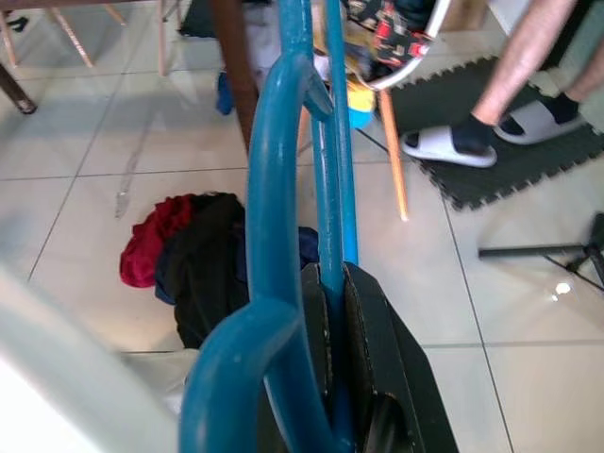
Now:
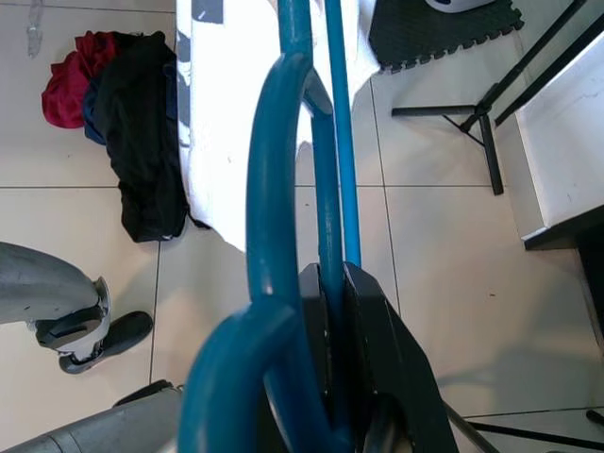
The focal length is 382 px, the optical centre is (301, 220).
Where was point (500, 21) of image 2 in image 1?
[585, 146]
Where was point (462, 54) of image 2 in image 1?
[550, 183]
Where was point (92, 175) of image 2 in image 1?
[159, 340]
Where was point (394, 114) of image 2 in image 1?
[482, 256]
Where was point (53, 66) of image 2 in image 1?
[134, 227]
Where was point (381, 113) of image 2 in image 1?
[467, 256]
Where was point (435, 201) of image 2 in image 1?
[555, 364]
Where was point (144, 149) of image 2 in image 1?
[212, 314]
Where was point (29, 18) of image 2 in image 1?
[121, 185]
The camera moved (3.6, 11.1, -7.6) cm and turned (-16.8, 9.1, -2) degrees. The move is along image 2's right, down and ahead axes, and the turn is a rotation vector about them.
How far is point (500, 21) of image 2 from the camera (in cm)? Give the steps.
Same point in image 1: (585, 146)
Lens distortion: small
Without the rotation = (585, 146) rotated by (16.8, -9.1, 2) degrees = (526, 43)
Shift in x = 526 - 500 = 26 px
Pixels from centre = 526 - 301 = 225 px
Depth = (focal length * move right - pixels from centre * move ahead) / shift = (382 * 3.6 - 225 * (-7.6)) / 26 = (1375.2 - (-1710)) / 26 = 3085.2 / 26 = 118.7 cm
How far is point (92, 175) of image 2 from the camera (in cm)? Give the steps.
Same point in image 1: (159, 340)
Lens distortion: small
Without the rotation = (159, 340) rotated by (16.8, -9.1, 2) degrees = (91, 222)
Shift in y = 222 - 175 = 47 px
Pixels from centre = 222 - 220 = 2 px
Depth = (focal length * move down - pixels from centre * move ahead) / shift = (382 * 11.1 - 2 * (-7.6)) / 47 = (4240.2 - (-15.2)) / 47 = 4255.4 / 47 = 90.5 cm
